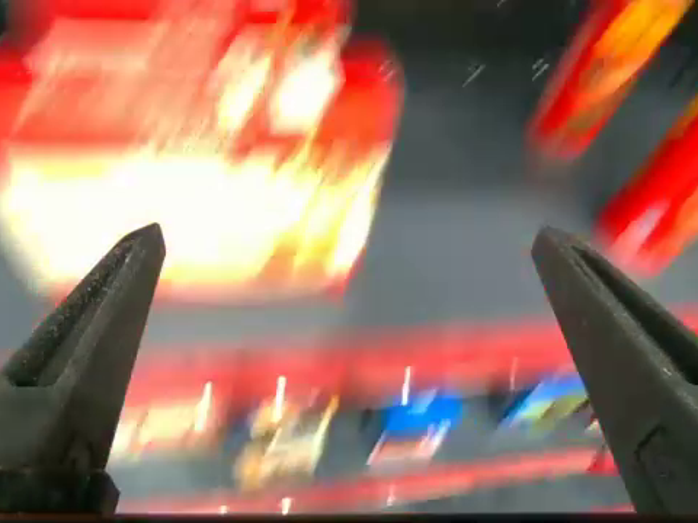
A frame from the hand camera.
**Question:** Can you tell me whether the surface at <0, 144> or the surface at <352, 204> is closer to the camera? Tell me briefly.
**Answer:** The surface at <0, 144> is nearer the lens.

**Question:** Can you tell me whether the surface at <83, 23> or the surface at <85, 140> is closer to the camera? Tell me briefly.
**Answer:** The surface at <85, 140> is nearer the lens.

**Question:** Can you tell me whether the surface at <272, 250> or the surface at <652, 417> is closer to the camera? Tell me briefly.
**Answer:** The surface at <652, 417> is nearer the lens.

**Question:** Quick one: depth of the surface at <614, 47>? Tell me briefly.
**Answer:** The depth is 42.1 centimetres.

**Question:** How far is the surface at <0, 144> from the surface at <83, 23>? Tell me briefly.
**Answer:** 12.0 centimetres or so.

